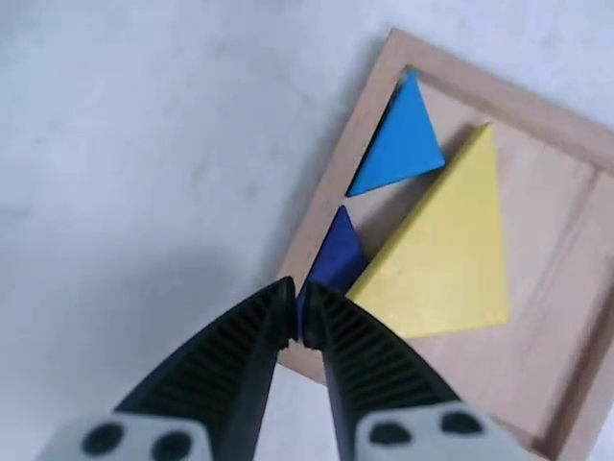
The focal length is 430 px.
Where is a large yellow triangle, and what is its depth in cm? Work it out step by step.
Pixel: (442, 251)
Edge pixels: (415, 209), (505, 279)
Size in pixels = sqrt((505 - 415)^2 + (279 - 209)^2) = 114 px
True size: about 4.0 cm
Depth = focal length * true size / size in pixels = 430 * 4.0 / 114 = 15.1 cm
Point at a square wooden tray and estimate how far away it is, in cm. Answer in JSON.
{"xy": [537, 383], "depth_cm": 16.1}
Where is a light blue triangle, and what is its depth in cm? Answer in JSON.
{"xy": [404, 140], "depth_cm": 15.3}
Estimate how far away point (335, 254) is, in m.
0.155
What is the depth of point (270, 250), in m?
0.159
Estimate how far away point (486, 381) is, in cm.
16.0
